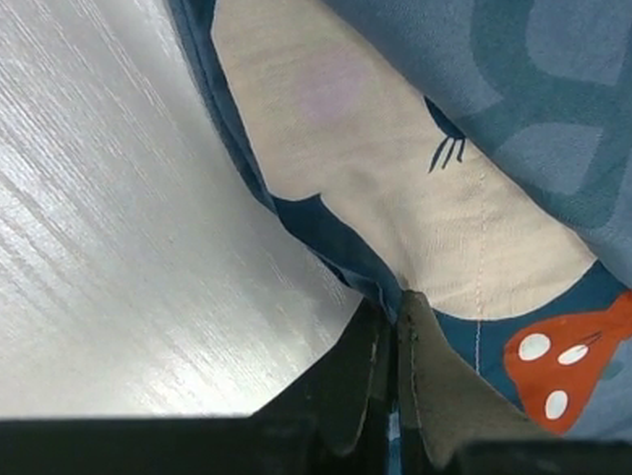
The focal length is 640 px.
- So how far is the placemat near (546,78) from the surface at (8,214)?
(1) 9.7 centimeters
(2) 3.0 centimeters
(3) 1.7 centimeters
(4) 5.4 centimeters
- (1) 9.7 centimeters
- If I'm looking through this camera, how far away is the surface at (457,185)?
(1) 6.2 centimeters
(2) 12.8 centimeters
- (2) 12.8 centimeters
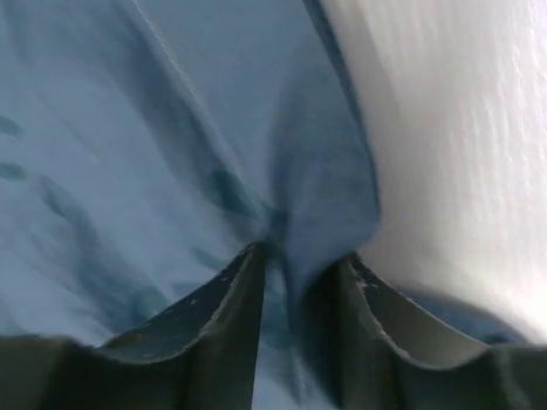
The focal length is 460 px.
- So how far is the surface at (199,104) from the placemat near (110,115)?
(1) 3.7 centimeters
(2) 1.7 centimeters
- (1) 3.7 centimeters
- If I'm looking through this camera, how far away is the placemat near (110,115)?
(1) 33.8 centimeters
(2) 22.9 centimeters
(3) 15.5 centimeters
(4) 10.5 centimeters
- (3) 15.5 centimeters
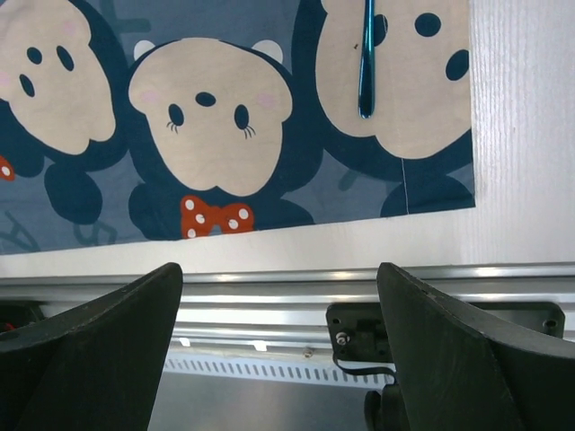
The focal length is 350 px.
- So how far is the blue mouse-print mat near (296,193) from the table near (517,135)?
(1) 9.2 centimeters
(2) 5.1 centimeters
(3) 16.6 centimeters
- (3) 16.6 centimeters
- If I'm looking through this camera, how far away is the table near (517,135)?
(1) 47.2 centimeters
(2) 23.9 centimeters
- (2) 23.9 centimeters
